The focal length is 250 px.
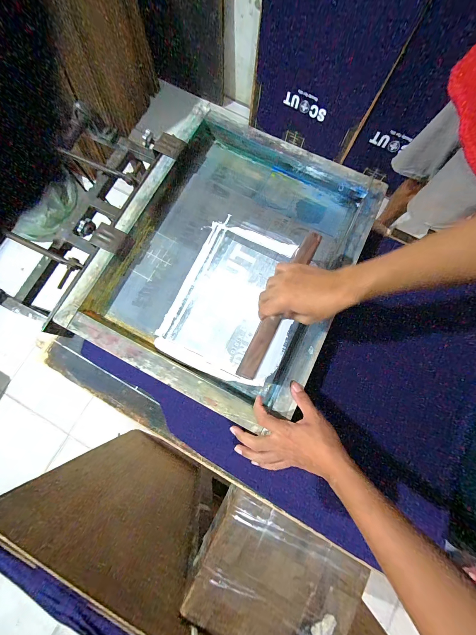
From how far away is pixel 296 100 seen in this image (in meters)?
1.28

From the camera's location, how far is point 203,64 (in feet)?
4.63

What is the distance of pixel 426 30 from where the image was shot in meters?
0.97

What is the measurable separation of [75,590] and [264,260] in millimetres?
660

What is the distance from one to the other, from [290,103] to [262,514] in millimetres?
1723

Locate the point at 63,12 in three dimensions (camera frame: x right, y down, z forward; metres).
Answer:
(-0.816, -1.424, 1.137)

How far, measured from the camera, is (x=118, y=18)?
48.55 inches

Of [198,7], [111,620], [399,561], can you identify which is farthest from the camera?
[198,7]

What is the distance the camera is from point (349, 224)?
55.6cm

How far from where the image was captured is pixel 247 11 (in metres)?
1.12

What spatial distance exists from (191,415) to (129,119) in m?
1.99

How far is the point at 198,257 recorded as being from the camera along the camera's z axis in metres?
0.54

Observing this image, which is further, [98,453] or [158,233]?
[98,453]

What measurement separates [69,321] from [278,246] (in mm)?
443

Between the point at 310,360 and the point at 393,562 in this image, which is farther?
the point at 310,360

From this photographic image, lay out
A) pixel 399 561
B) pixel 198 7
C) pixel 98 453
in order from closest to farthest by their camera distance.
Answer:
pixel 399 561 < pixel 98 453 < pixel 198 7

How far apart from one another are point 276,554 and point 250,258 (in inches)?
22.52

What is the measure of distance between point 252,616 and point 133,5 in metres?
2.25

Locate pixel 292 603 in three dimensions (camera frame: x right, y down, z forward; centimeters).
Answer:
(9.7, 51.0, 45.3)

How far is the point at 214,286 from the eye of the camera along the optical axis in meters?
0.52

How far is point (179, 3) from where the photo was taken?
1.18 meters

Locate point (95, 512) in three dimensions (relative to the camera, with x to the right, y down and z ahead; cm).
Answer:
(-33.6, 45.5, 58.5)

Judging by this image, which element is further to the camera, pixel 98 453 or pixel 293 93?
pixel 293 93
